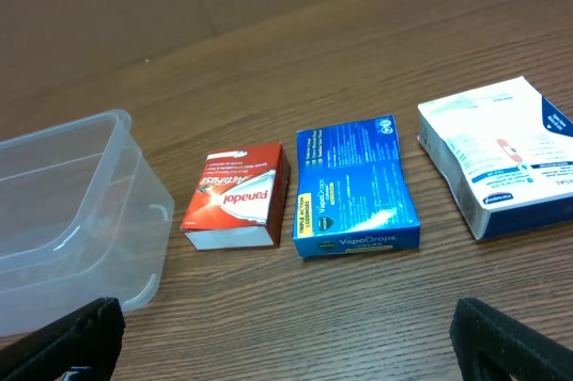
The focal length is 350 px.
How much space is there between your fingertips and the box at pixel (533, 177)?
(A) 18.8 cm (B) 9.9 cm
A
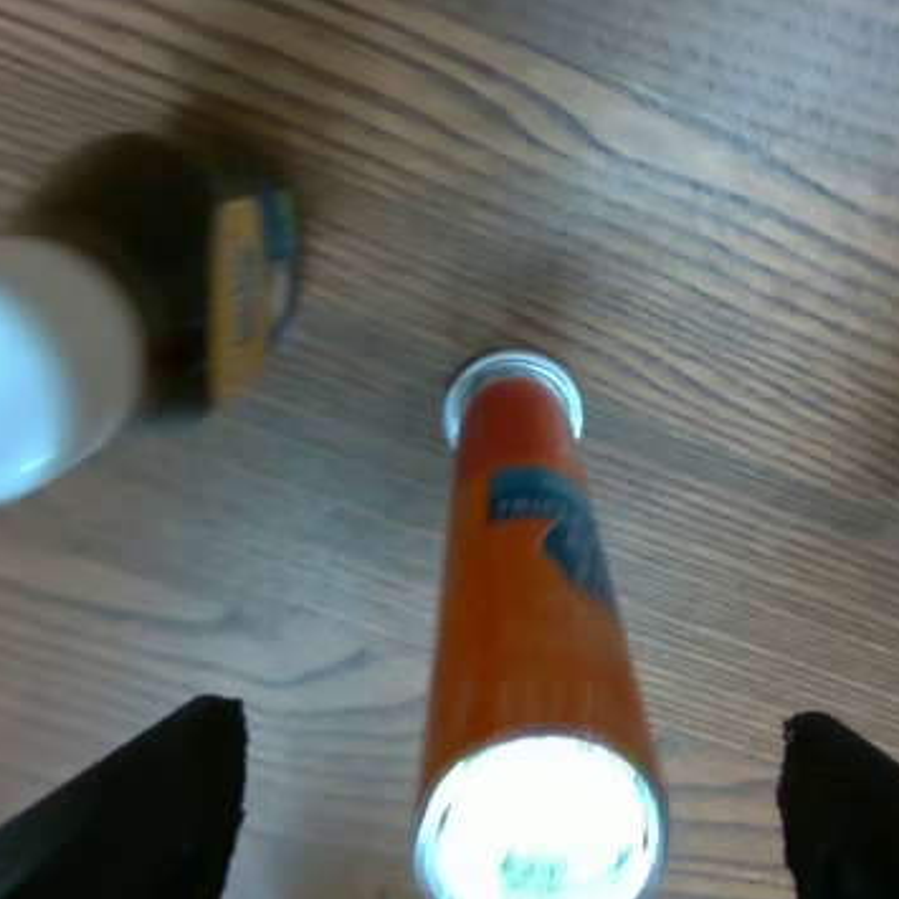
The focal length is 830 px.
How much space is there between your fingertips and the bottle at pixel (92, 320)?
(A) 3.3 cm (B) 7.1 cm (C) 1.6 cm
B
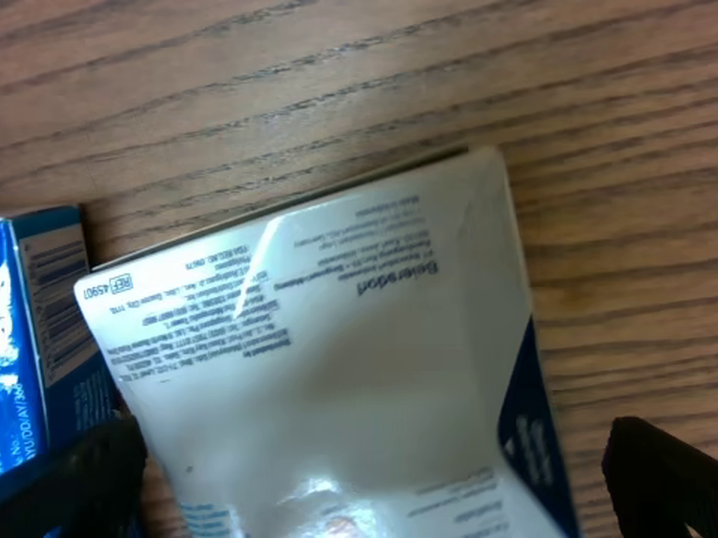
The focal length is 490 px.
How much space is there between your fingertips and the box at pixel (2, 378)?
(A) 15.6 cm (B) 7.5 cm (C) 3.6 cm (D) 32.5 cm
B
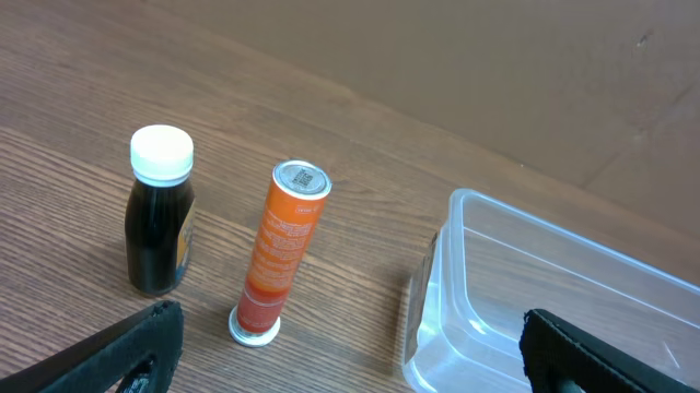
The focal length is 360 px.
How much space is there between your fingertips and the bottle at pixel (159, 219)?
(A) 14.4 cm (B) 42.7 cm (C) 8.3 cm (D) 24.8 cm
A
